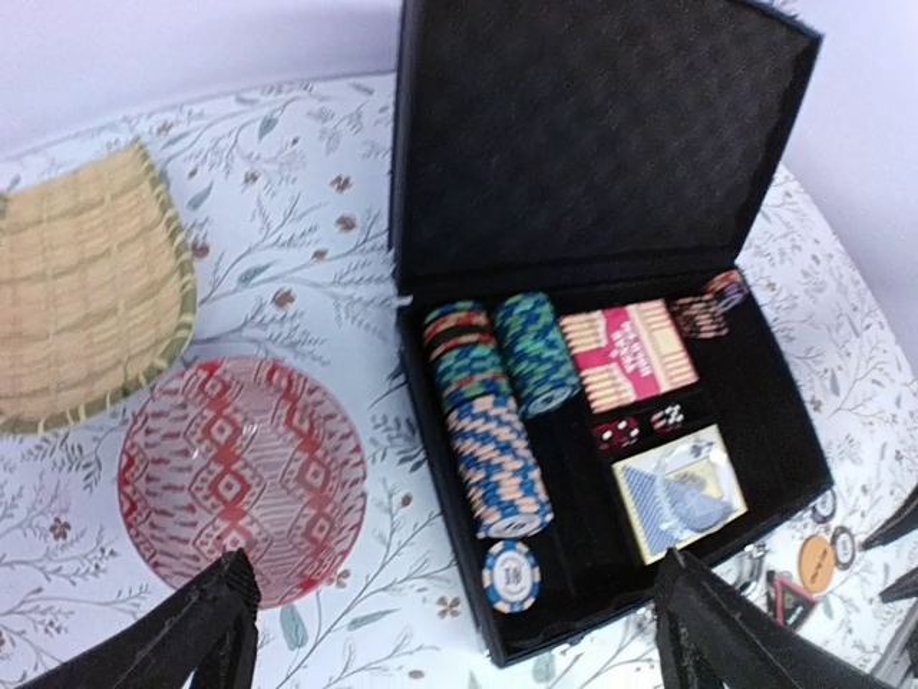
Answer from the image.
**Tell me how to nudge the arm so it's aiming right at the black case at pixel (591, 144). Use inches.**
right by 3.0 inches and up by 3.0 inches

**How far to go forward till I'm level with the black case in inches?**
~8.6 inches

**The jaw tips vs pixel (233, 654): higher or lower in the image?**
higher

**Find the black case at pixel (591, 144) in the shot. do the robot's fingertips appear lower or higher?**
lower

